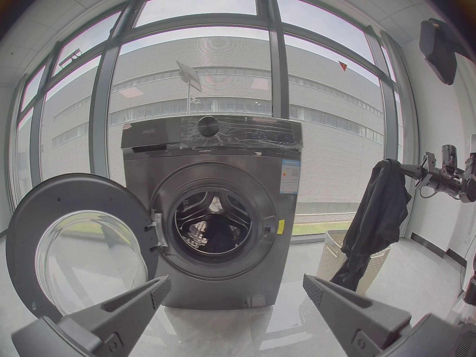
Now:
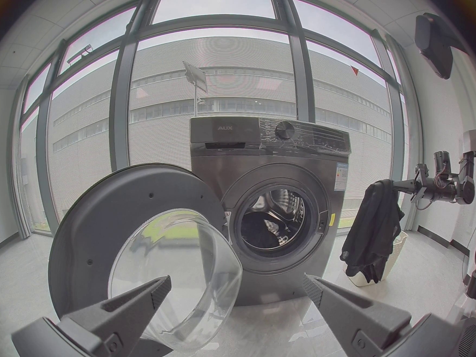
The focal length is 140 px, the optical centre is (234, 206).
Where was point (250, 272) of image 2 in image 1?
[191, 276]
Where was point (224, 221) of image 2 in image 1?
[148, 222]
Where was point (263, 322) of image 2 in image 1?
[209, 329]
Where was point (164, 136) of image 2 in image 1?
hidden
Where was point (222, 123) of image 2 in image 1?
[148, 126]
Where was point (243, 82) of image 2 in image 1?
[216, 80]
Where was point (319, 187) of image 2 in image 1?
[259, 188]
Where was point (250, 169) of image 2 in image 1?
[175, 171]
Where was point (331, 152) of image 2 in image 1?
[271, 147]
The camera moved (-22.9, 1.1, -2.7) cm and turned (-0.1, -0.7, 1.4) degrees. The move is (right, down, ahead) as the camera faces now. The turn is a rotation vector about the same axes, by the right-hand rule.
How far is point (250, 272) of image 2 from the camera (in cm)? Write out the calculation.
Match in image 1: (191, 276)
Lens distortion: too large to triangulate
Estimated depth ≈ 55.3 cm
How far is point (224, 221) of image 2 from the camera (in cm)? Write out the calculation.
Match in image 1: (148, 222)
Lens distortion: too large to triangulate
Estimated depth ≈ 41.8 cm
